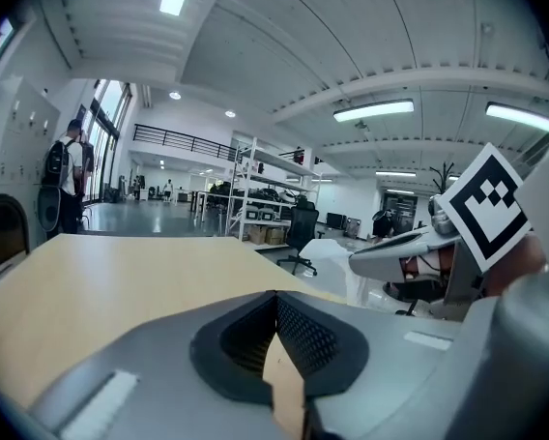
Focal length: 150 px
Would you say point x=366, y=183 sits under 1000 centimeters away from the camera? Yes
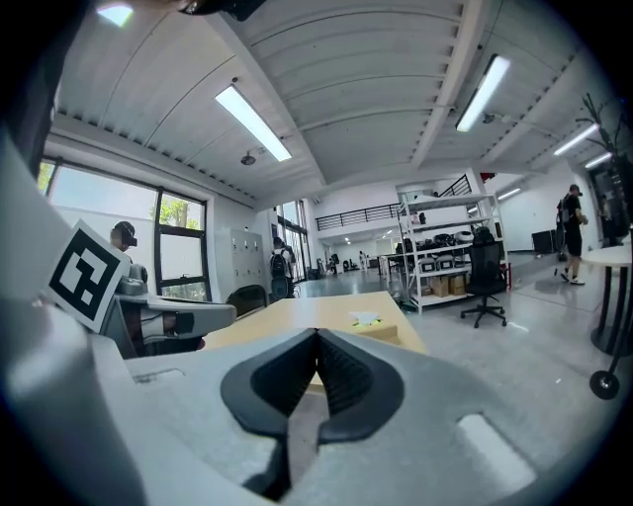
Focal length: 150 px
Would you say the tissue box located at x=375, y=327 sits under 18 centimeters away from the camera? No
